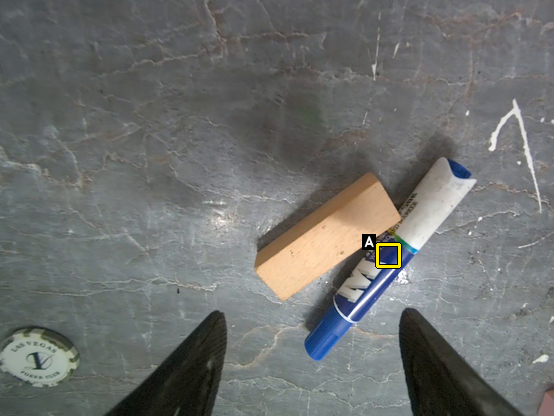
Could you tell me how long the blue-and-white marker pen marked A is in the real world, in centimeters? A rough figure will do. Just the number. 13
